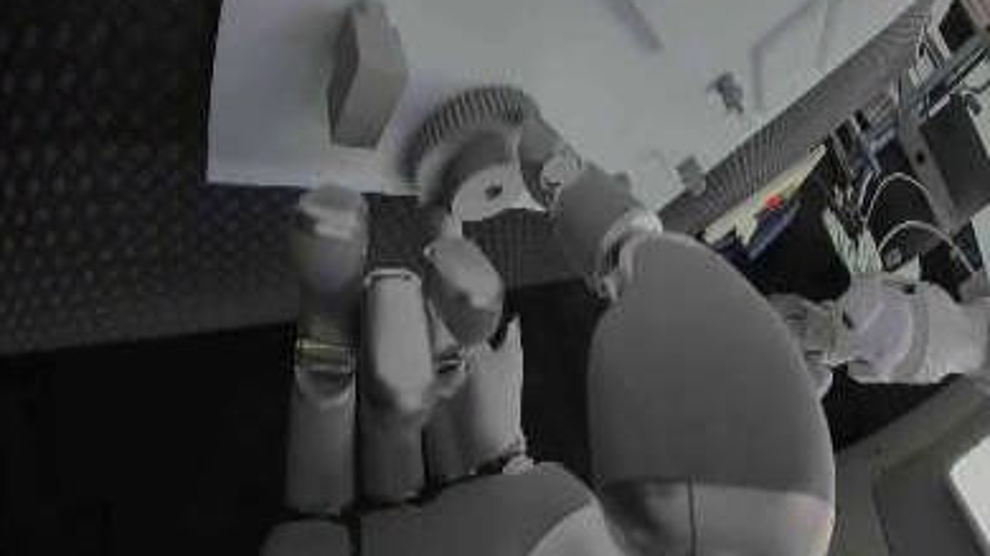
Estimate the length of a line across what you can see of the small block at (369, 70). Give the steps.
Real span ≈ 2.9 cm
Edges: (358, 147), (380, 4)
Span in pixels = √((380 − 358)² + (147 − 4)²) = 145 px
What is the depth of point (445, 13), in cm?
8.5
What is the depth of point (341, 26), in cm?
7.3
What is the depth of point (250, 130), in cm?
8.0
